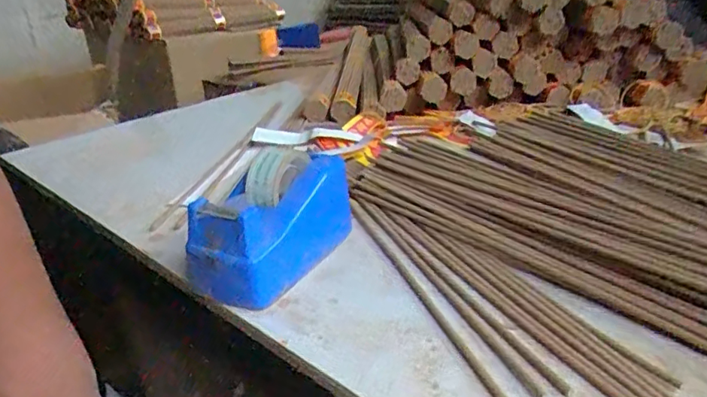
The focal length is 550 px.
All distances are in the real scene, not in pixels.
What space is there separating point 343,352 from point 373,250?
91mm

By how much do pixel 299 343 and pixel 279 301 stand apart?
34 mm

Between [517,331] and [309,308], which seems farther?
[309,308]

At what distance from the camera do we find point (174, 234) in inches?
14.27

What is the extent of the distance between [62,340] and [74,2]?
128.5cm

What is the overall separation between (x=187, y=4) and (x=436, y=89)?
1053mm

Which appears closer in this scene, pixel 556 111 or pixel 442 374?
pixel 442 374

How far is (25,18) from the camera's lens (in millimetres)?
1591

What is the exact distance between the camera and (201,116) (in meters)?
0.74

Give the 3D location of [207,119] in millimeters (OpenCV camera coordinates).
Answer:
(-198, -106, 740)

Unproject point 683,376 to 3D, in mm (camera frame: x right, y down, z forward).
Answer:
(132, 71, 218)

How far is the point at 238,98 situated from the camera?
0.73 m

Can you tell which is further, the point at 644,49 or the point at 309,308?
the point at 644,49

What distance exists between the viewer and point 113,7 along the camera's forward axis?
122.4cm

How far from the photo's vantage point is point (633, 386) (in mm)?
215

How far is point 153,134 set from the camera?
0.74m

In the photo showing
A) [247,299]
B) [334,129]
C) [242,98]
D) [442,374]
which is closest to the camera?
[442,374]

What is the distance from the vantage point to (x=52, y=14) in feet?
5.17

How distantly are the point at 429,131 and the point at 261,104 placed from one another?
0.944 feet

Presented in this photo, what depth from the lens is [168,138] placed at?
29.23 inches

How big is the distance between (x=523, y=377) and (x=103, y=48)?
1.31 metres

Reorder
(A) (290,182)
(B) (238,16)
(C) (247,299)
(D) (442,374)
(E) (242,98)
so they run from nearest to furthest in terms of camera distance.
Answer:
(D) (442,374)
(C) (247,299)
(A) (290,182)
(E) (242,98)
(B) (238,16)

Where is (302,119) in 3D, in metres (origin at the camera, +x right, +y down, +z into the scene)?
(-0.053, -0.081, 0.566)
